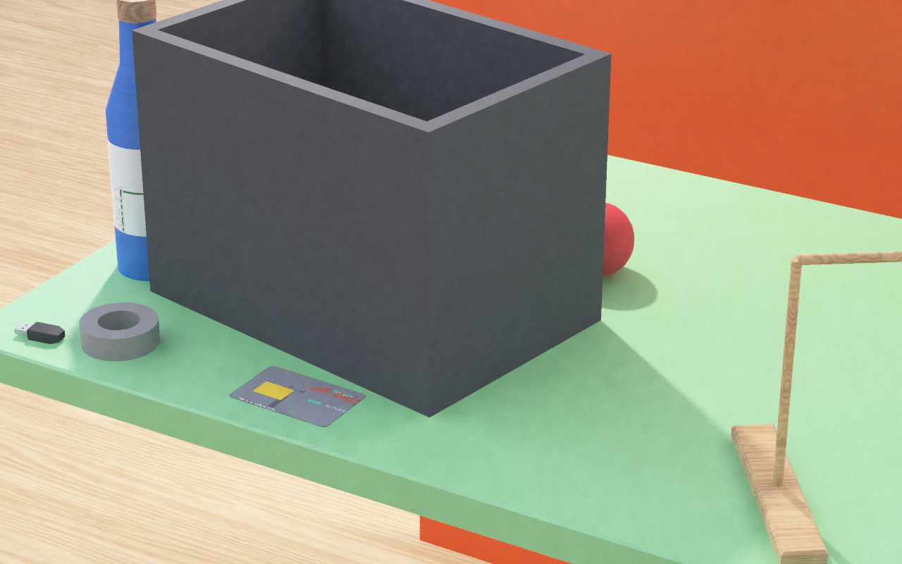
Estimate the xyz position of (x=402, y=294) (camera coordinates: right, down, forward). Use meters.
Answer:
(-0.034, 0.009, 1.458)

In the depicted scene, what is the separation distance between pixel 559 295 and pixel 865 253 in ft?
1.03

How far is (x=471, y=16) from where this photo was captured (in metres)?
1.59

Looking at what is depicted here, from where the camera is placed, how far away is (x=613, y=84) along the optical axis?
2.05m

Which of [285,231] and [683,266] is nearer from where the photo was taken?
[285,231]

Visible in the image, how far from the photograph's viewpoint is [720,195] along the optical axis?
1.83 meters

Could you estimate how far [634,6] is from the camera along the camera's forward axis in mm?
2008

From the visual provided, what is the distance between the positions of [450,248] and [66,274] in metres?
0.40

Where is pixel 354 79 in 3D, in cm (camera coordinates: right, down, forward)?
(-7.8, -16.5, 169.3)

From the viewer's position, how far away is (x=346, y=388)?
151.9 centimetres

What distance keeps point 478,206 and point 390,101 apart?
0.817ft

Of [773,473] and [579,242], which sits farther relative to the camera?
[579,242]

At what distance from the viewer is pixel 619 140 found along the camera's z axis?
207.6 centimetres

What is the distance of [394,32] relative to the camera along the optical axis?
164.3 cm

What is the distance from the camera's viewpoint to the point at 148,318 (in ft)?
5.18

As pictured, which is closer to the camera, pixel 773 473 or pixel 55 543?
pixel 773 473

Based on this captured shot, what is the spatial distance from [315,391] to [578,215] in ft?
0.78
